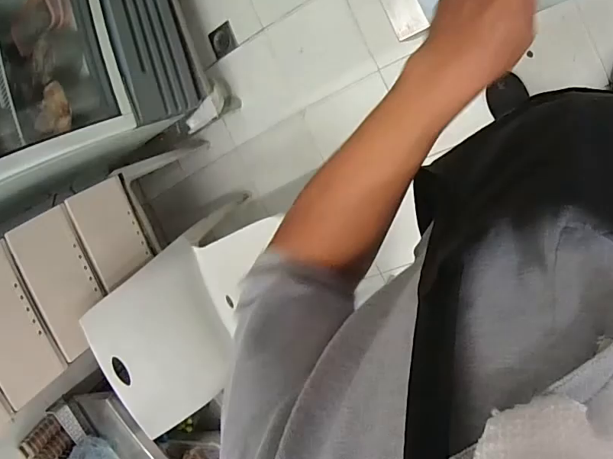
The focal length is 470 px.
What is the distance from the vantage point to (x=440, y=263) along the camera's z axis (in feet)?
0.742

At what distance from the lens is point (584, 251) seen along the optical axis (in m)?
0.173

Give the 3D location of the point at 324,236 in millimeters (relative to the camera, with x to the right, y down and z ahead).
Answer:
(13, 5, 353)

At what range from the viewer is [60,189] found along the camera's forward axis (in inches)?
58.17

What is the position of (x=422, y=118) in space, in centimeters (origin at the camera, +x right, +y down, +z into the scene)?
(8.0, -7.9, 32.2)

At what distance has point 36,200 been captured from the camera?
1505mm

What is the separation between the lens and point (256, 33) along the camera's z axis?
4.718 ft

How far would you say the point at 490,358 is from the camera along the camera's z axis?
0.547ft

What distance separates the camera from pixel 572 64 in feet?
3.380

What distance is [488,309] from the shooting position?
184 millimetres

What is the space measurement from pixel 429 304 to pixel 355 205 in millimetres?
148

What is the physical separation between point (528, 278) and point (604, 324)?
0.042 metres

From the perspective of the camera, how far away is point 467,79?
1.000 ft

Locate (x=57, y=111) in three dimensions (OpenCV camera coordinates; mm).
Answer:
(-652, -267, 1050)
